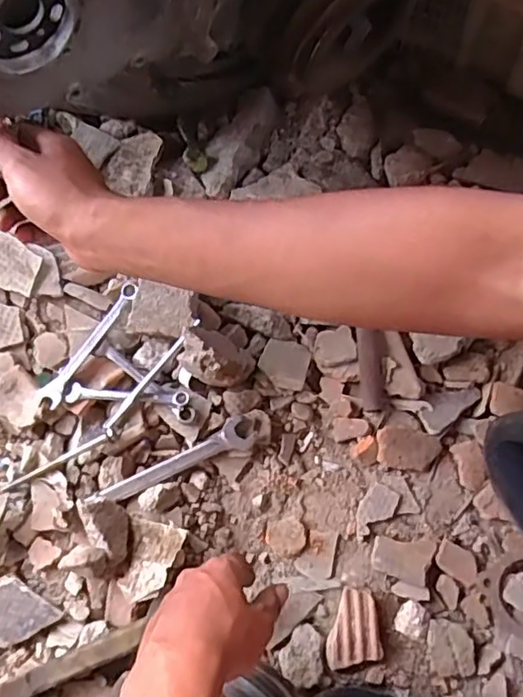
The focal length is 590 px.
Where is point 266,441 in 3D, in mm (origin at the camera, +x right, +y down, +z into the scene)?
(6, 97, 612)

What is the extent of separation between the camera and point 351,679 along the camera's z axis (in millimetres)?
548

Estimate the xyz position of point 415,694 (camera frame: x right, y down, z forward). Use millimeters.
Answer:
(142, 320, 546)

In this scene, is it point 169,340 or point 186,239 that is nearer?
point 186,239

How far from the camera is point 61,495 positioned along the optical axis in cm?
57.0

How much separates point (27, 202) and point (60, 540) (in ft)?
1.120

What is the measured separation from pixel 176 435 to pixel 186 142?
34.8cm

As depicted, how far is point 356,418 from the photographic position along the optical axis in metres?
0.621

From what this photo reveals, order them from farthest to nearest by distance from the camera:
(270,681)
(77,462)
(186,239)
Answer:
(77,462) > (270,681) > (186,239)

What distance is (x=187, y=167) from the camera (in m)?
0.677

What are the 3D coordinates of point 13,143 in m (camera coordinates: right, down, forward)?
(-0.169, -0.140, 0.402)

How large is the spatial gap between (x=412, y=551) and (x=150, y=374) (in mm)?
314

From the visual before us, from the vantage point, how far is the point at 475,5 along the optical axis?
1.886 ft

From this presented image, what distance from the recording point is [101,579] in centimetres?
55.5

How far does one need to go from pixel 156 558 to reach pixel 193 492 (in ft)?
0.234

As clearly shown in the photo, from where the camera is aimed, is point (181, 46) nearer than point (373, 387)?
Yes

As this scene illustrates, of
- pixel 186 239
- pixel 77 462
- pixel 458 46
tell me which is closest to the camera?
pixel 186 239

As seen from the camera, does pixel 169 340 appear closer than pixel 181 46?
No

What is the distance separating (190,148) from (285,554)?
454mm

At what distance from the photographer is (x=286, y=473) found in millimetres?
609

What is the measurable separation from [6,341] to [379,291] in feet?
1.471

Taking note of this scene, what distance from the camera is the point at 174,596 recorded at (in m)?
0.379

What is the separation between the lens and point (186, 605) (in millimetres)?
359
